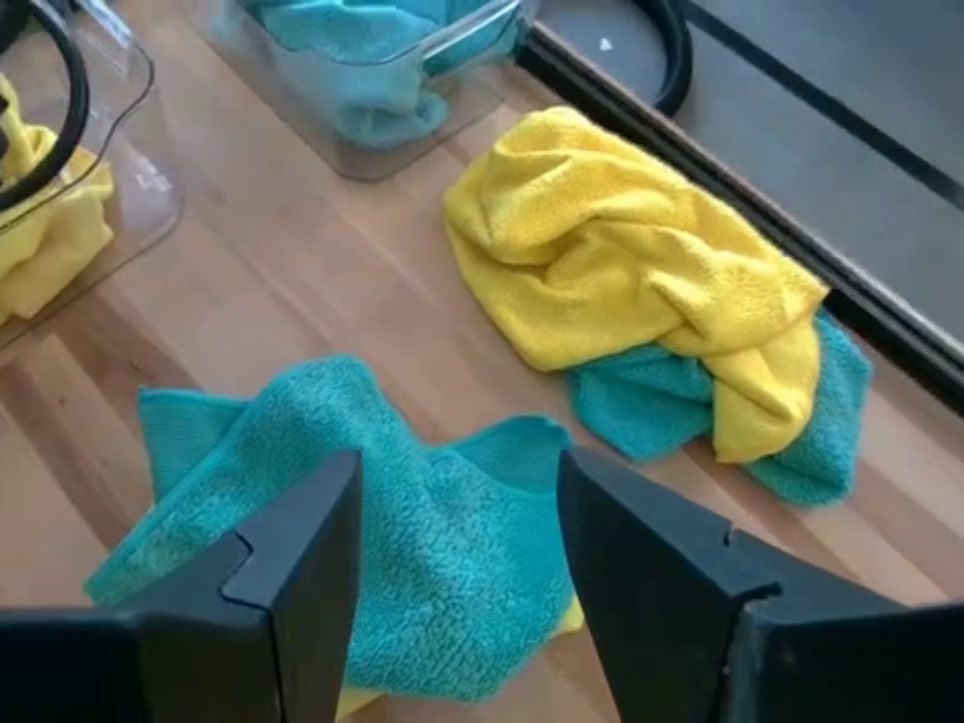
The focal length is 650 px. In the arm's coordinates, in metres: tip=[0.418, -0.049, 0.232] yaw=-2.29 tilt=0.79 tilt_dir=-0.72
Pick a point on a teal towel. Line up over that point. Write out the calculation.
Teal towel: pixel (426, 539)
Spot straight below the gripper: (430, 589)
Gap right in the picture ≈ -0.001 m
Gap up in the picture ≈ 0.021 m
Picture right, in the arm's axes = (cos(yaw), sin(yaw)) = (cos(-2.29), sin(-2.29)) = (-0.659, -0.752)
Picture up, in the arm's axes = (-sin(yaw), cos(yaw)) = (0.752, -0.659)
Move = gap right * picture right + gap up * picture up = -0.001 * (-0.659, -0.752) + 0.021 * (0.752, -0.659) = (0.016, -0.013) m
Goal = tip + move = (0.418, -0.049) + (0.016, -0.013) = (0.434, -0.062) m
Length of the move = sqrt(0.016^2 + (-0.013)^2) = 0.021 m
Lined up to begin with (within 0.02 m)? 0.021 >= 0.02, so no
